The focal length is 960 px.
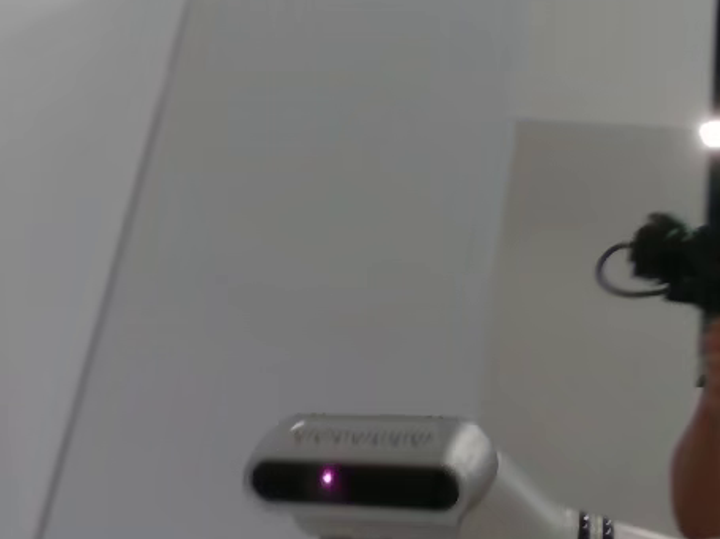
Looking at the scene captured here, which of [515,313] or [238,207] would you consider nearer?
[238,207]

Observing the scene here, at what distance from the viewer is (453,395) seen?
902mm

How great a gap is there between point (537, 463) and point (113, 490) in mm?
964

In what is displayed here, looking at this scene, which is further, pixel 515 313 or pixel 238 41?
pixel 515 313

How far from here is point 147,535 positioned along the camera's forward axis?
2.894 ft

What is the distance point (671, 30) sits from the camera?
203.2 cm

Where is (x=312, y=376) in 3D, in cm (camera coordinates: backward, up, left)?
(-92.3, -10.3, 4.6)

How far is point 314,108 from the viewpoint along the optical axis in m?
1.028

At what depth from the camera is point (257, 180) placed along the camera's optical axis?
1.005m

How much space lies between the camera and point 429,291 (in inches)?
37.12

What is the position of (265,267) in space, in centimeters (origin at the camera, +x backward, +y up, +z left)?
(-97.1, 0.2, 9.6)

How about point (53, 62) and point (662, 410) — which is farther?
point (662, 410)

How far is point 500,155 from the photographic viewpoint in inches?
38.95

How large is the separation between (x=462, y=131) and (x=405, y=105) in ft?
0.224

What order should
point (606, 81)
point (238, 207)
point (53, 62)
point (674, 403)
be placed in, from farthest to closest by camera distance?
point (606, 81)
point (674, 403)
point (238, 207)
point (53, 62)

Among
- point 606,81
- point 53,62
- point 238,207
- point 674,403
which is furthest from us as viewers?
point 606,81

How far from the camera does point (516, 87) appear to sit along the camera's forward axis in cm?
102.0

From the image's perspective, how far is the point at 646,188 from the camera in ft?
6.151

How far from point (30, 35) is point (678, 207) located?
1.364 metres

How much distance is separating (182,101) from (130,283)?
21.3cm

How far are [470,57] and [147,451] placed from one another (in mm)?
525

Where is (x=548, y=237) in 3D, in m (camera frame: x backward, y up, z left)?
(-1.880, 0.061, -0.363)

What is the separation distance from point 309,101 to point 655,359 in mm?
957
